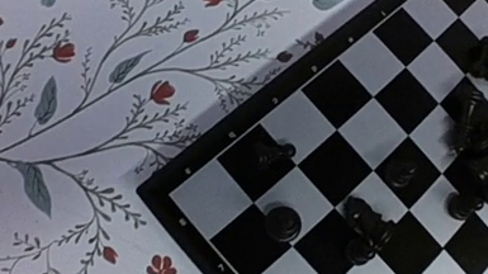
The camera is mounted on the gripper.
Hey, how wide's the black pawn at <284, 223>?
~1.9 cm.
